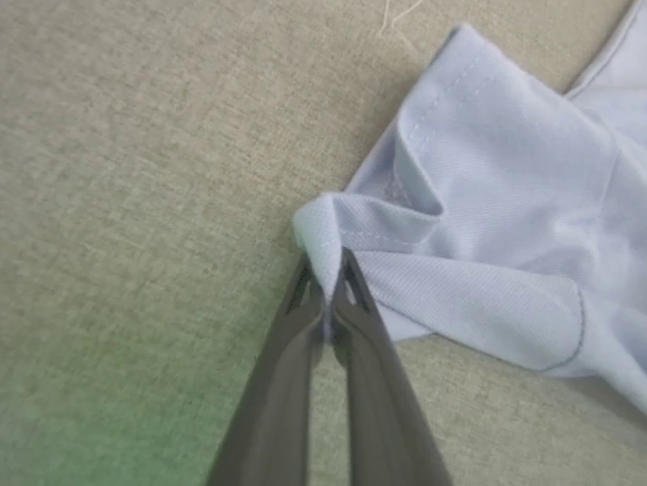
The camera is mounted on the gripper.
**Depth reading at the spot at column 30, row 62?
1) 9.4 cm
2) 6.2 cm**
1

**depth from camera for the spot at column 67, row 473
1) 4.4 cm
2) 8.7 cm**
2

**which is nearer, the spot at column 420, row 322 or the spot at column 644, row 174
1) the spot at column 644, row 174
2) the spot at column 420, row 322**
2

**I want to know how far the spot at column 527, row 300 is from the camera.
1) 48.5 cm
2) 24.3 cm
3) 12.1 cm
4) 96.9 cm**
3

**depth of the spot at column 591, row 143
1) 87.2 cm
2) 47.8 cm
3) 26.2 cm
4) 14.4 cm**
4

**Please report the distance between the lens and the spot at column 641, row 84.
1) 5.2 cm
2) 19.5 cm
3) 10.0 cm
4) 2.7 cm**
2

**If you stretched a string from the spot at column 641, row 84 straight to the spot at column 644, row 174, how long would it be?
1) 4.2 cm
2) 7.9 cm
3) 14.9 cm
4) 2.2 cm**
2

